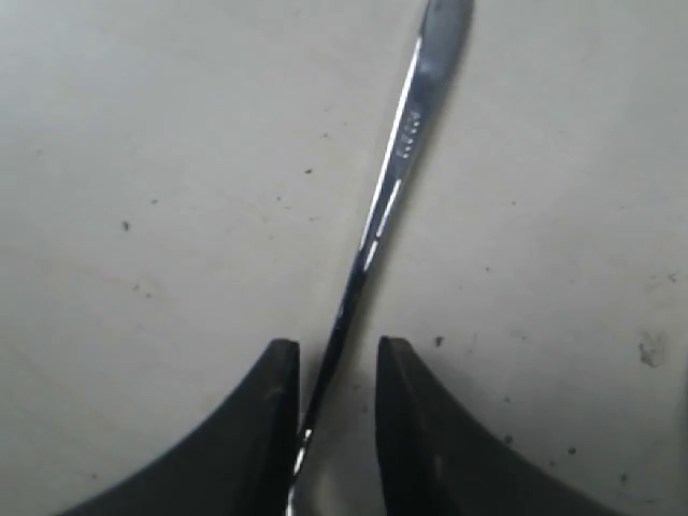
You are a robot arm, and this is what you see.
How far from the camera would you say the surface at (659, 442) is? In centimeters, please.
~15.4cm
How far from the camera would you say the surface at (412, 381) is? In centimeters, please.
~9.5cm
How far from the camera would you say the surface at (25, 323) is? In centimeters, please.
~13.0cm
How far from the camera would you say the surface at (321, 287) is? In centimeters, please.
~13.8cm
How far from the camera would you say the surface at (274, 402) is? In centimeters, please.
~8.7cm
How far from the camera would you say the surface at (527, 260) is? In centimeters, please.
~14.4cm
